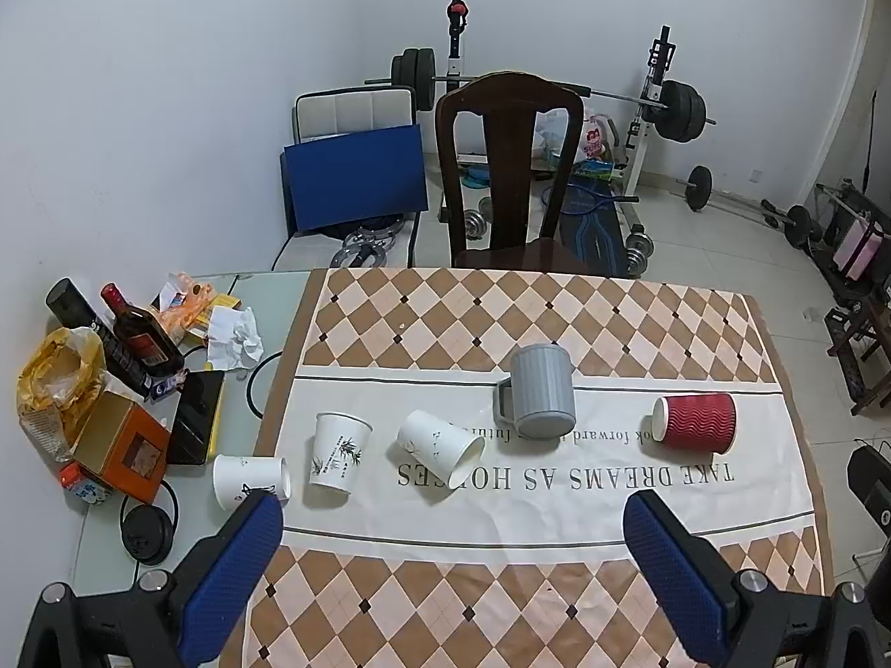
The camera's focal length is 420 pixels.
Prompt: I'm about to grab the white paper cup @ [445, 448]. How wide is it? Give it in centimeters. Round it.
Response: 6 cm.

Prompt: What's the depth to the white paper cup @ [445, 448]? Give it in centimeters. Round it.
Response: 46 cm.

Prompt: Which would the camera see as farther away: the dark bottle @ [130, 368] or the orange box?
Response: The dark bottle.

